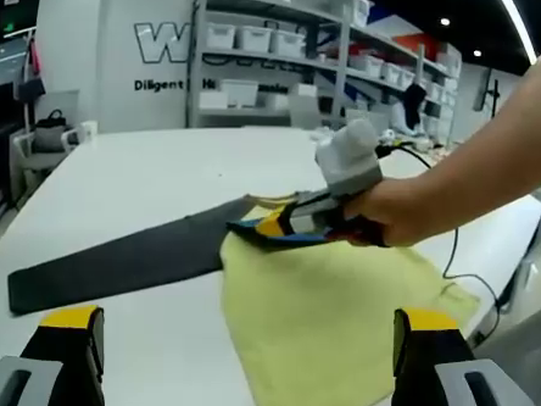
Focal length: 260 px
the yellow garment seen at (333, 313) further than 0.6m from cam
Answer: nope
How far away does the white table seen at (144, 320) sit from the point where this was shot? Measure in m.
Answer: 0.238m
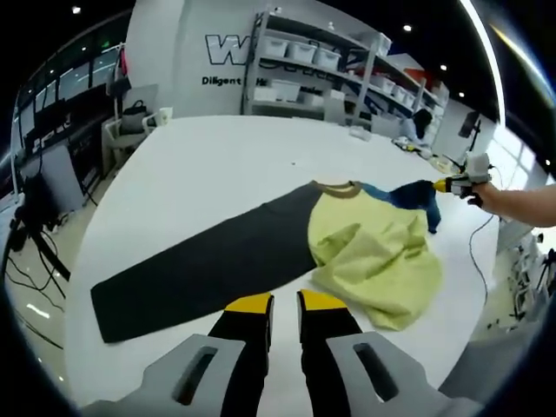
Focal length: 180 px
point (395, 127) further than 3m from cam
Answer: nope
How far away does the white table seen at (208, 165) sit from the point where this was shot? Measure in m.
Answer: 0.416m
